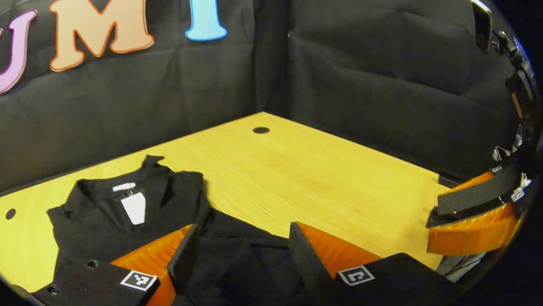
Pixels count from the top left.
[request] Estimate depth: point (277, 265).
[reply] 24.2 cm
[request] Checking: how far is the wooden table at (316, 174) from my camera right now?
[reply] 47.1 cm
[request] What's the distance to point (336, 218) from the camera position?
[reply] 33.8 cm
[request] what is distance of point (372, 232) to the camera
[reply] 29.9 cm
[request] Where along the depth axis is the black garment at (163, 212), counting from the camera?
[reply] 31.7 cm
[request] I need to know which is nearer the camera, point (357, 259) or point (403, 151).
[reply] point (357, 259)
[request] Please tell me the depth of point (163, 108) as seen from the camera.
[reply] 55.3 cm
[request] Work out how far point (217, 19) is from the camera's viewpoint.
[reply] 53.9 cm
